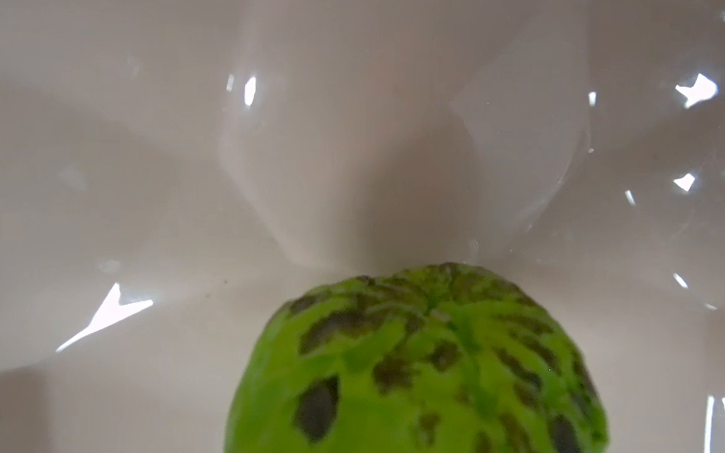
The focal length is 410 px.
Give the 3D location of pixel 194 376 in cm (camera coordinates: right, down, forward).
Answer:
(-4.4, 3.8, 11.4)

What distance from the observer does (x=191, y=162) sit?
78 mm

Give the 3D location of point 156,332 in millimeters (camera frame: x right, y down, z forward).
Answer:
(-49, 25, 106)

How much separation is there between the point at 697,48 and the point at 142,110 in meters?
0.09

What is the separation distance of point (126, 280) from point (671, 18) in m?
0.11

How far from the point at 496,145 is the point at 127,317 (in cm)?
9.1

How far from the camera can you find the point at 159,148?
7.6 centimetres

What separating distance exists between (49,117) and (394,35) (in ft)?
0.18

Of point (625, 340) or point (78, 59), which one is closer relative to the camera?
point (78, 59)

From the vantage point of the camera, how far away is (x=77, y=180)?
79 mm

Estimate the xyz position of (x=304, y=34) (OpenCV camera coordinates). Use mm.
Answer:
(-8, -27, 65)

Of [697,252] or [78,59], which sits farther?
[697,252]

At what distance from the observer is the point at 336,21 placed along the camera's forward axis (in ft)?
0.21

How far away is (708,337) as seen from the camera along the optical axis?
0.10 m

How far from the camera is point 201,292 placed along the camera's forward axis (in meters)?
0.10

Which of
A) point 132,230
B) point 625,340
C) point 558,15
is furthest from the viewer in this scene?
point 625,340

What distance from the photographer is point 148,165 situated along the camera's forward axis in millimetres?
78

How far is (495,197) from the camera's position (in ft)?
0.28

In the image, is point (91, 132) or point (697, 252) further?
point (697, 252)

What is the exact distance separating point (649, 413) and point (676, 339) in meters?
0.02

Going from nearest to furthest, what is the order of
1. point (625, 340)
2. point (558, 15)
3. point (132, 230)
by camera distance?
point (558, 15) → point (132, 230) → point (625, 340)

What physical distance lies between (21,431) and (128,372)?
25mm

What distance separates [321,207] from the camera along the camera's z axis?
0.09m
